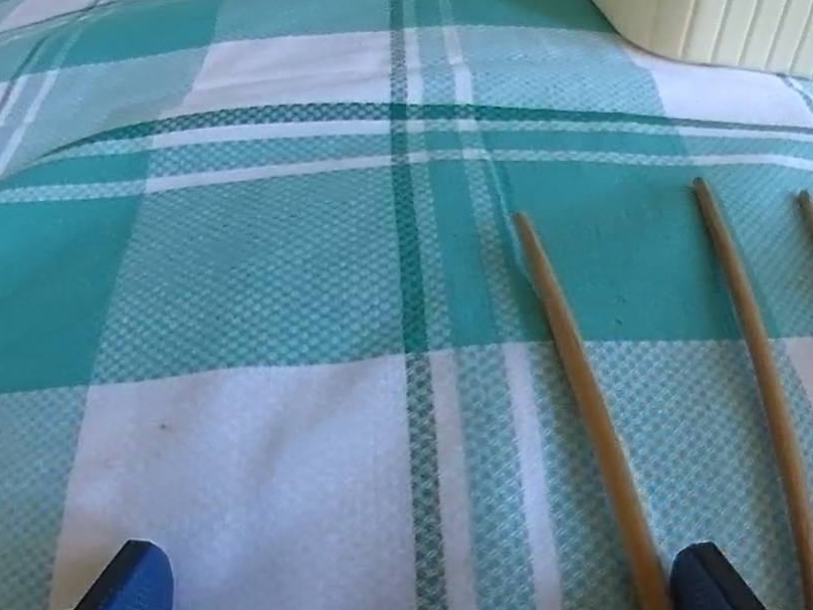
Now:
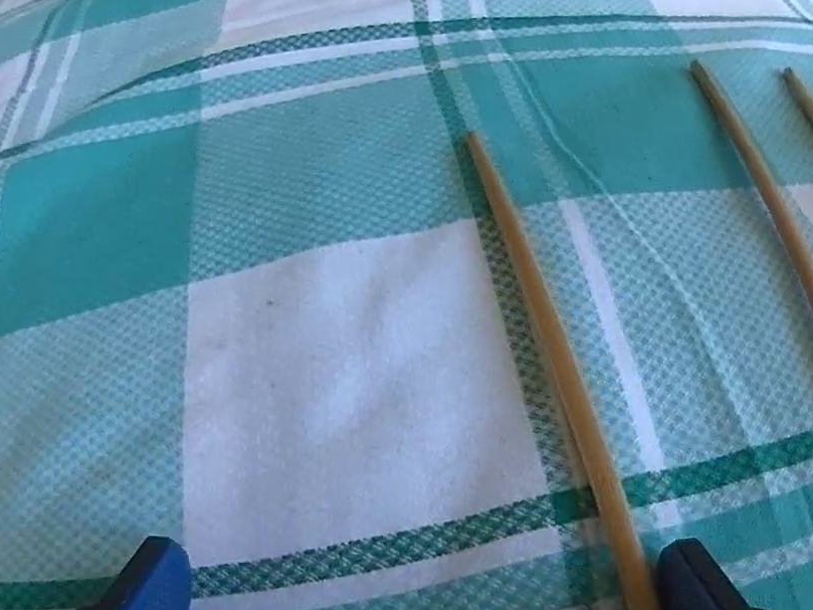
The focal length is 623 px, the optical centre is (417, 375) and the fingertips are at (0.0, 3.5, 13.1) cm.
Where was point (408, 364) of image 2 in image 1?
[295, 525]
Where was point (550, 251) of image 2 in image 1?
[480, 407]
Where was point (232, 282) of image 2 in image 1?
[132, 394]
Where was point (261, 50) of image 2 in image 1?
[219, 120]
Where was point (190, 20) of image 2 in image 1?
[165, 72]
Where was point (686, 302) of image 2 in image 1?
[634, 485]
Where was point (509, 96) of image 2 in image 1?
[475, 205]
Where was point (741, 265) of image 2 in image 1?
[709, 441]
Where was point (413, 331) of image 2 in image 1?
[307, 486]
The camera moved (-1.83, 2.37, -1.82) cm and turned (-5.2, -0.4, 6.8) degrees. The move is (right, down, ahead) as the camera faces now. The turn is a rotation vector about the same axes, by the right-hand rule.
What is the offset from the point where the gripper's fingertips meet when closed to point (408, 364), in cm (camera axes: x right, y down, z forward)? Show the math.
Same point in image 1: (295, 525)
Lens distortion: small
With the camera's turn undone = (295, 525) rotated by (5.2, 0.4, -6.8) degrees = (317, 479)
Shift in y = 479 - 364 = 115 px
Pixels from centre = 479 - 375 = 104 px
Depth = (focal length · move down - pixels from centre · move ahead) / shift = (623 · 2.37 - 104 · (-1.82)) / 115 = (1476.51 - (-189.28)) / 115 = 1665.79 / 115 = 14.5 cm
Right of the camera = (x - centre x) · depth / focal length = (408 - 417) · 14.5 / 623 = -0.2 cm
Down from the camera = (y - centre y) · depth / focal length = (364 - 375) · 14.5 / 623 = -0.3 cm
Offset = (right, down, depth) - fingertips = (-0.2, -0.3, 14.5) - (0.0, 3.5, 13.1) = (-0.2, -3.8, 1.4) cm
Between the fingers? no
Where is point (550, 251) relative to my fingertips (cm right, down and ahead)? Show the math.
Same point in image 1: (480, 407)
Lens distortion: small
With the camera's turn undone = (480, 407) rotated by (5.2, 0.4, -6.8) degrees = (484, 343)
Shift in y = 343 - 251 = 92 px
Pixels from centre = 343 - 375 = -32 px
Depth = (focal length · move down - pixels from centre · move ahead) / shift = (623 · 2.37 - (-32) · (-1.82)) / 92 = (1476.51 - 58.24) / 92 = 1418.27 / 92 = 15.4 cm
Right of the camera ≈ 3.4 cm
Down from the camera ≈ -3.2 cm
Offset = (right, down, depth) - fingertips = (3.4, -3.2, 15.4) - (0.0, 3.5, 13.1) = (3.4, -6.7, 2.3) cm
Between the fingers? no
